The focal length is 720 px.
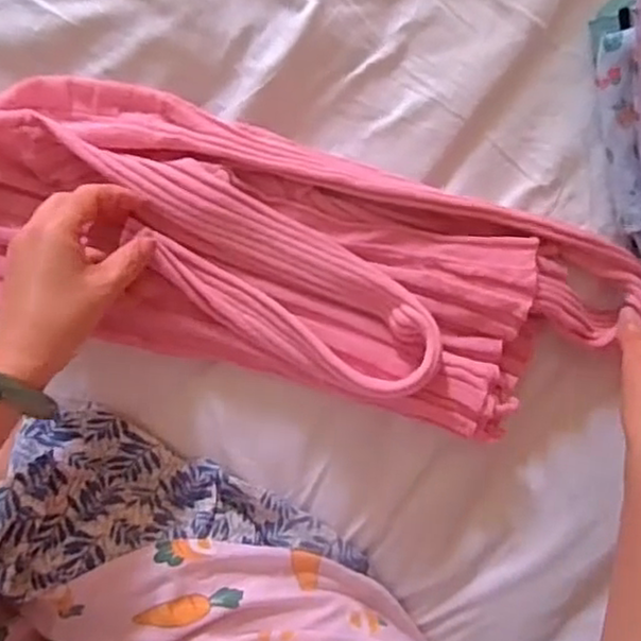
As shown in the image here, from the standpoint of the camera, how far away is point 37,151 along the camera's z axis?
0.497 metres

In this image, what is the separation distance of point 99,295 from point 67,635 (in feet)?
0.871

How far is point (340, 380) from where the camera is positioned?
523mm

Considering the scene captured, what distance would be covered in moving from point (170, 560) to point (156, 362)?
0.145m

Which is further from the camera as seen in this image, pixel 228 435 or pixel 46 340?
pixel 228 435

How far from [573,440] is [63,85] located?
46.2 cm

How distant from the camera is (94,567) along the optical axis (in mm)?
488

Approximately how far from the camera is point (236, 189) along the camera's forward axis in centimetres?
52.3

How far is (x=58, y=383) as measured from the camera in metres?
0.524

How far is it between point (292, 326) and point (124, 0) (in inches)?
9.99

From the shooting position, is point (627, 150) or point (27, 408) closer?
point (27, 408)

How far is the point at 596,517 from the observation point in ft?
1.867

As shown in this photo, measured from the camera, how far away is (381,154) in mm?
556

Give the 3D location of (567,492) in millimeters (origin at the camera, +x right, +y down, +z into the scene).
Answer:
(196, 138, 572)

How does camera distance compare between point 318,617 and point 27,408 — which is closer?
point 27,408

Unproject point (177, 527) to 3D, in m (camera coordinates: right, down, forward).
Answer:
(-0.104, 0.152, 0.520)

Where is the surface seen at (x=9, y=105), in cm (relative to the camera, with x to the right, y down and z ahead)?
(-21.6, -14.8, 51.0)

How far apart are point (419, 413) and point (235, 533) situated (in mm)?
166

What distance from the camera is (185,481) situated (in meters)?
0.535

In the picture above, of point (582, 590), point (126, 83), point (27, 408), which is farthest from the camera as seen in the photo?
point (582, 590)

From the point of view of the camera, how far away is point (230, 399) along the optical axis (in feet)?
1.807

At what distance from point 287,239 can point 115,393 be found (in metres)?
0.172

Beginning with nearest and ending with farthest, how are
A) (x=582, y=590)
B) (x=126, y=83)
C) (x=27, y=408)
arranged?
(x=27, y=408) → (x=126, y=83) → (x=582, y=590)
